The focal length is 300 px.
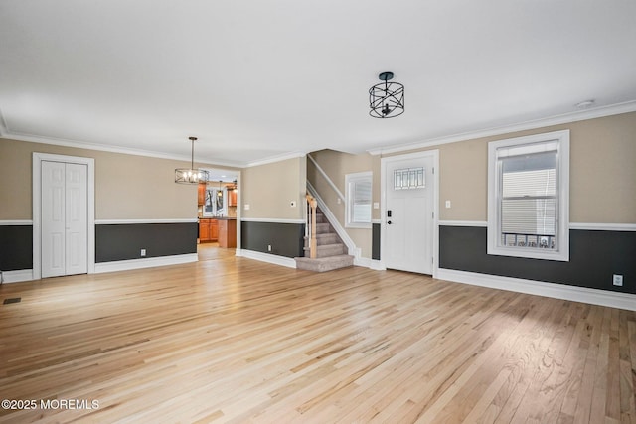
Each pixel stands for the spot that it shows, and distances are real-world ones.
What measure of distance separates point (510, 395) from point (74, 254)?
267 inches

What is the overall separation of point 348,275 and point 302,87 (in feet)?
11.6

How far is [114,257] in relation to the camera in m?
5.91

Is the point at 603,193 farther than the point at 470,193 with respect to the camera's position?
No

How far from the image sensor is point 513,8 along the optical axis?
1927 mm

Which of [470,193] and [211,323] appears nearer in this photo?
[211,323]

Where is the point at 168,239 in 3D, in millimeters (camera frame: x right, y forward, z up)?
(-3307, 6609, -615)

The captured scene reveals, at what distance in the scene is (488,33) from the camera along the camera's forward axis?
219 centimetres

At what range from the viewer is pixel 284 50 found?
2439mm

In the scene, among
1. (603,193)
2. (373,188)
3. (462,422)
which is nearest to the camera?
(462,422)

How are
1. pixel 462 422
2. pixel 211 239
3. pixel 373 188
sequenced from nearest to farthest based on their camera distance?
pixel 462 422
pixel 373 188
pixel 211 239

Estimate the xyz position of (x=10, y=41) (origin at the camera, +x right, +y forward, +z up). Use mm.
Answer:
(-2347, 2281, 1304)

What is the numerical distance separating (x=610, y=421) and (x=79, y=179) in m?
7.47

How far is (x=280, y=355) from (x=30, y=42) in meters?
3.14

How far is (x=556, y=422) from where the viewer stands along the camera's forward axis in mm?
1692

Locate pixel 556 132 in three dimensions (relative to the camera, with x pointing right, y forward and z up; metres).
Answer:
(3.29, 4.11, 1.09)

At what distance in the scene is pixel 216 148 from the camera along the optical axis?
6.16 metres

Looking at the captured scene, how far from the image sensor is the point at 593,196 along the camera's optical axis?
386 cm

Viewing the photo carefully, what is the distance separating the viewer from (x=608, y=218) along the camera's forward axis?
377cm

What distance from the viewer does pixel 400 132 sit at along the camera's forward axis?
4.91 meters

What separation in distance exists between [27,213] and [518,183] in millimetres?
7984

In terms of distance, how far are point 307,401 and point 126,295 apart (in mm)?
3544

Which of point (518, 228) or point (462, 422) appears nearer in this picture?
point (462, 422)
